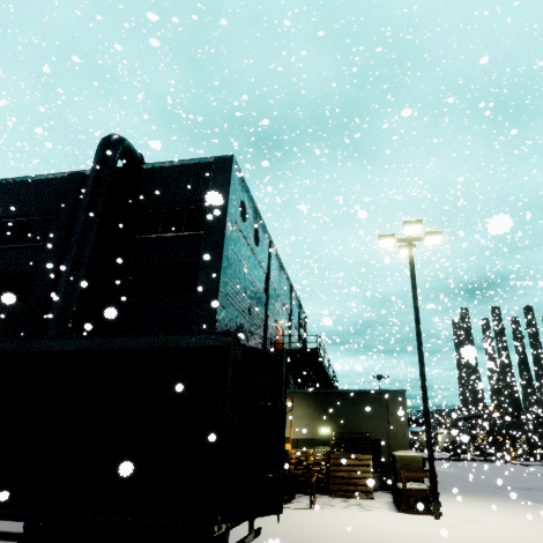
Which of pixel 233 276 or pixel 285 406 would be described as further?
pixel 233 276

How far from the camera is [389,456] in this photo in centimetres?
1821

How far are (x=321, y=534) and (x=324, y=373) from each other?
23.1 meters

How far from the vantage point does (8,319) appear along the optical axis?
57.5 ft

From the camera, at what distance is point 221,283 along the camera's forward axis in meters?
15.8

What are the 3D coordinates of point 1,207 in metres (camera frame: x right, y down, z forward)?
(-13.98, -3.21, 20.84)

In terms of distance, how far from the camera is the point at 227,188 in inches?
695

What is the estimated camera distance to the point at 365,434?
1896 cm

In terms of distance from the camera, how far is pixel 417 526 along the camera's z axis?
9386mm

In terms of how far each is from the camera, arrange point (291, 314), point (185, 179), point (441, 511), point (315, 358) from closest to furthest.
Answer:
point (441, 511)
point (185, 179)
point (315, 358)
point (291, 314)

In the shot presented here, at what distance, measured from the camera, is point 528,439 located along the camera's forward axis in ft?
198

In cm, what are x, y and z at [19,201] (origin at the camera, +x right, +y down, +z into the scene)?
(-1305, -350, 2074)

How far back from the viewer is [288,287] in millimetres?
31405

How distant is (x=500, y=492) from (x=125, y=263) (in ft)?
68.4

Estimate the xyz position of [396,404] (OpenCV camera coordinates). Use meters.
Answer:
(6.81, 7.28, 19.04)

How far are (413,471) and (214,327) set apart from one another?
919cm

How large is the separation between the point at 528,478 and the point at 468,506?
22.0 meters

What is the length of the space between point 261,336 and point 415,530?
46.9 feet

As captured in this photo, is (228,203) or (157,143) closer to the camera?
(157,143)

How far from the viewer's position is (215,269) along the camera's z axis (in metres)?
15.9

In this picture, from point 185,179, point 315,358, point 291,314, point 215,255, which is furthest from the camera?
point 291,314

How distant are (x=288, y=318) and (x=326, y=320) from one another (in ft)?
82.2

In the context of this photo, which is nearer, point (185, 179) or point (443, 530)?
point (443, 530)
